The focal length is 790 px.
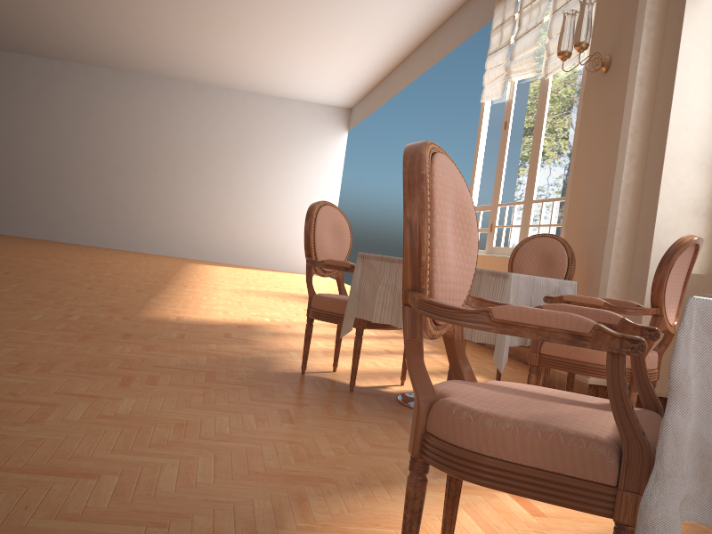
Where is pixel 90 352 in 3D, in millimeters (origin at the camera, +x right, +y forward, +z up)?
(-1323, 3917, -427)

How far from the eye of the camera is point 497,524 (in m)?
2.14

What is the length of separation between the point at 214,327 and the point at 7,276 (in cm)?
290

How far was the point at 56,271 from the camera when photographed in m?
8.94

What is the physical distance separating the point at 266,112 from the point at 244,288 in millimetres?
8801

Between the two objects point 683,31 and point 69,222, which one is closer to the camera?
point 683,31

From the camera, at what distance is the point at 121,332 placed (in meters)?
4.78

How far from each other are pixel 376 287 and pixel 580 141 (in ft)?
6.38

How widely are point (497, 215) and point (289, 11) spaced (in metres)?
5.49

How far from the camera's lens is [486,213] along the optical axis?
25.9 ft

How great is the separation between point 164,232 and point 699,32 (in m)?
15.1

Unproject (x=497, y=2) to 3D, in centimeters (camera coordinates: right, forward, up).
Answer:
(148, 825, 278)

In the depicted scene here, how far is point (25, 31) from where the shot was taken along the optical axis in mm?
14945

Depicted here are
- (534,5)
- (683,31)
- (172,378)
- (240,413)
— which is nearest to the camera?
(240,413)

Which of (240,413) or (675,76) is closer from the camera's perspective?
(240,413)

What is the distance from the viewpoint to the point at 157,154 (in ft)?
58.4

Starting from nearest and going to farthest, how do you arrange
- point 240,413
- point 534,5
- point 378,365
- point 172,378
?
point 240,413, point 172,378, point 378,365, point 534,5

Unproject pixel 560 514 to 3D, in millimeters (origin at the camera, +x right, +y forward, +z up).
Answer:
(593, 2313, -720)

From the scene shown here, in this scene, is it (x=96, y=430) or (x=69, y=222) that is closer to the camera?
(x=96, y=430)

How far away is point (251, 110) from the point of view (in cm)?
1813

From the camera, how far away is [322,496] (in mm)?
2177

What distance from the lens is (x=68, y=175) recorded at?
17.5 meters

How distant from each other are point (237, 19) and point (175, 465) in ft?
35.8
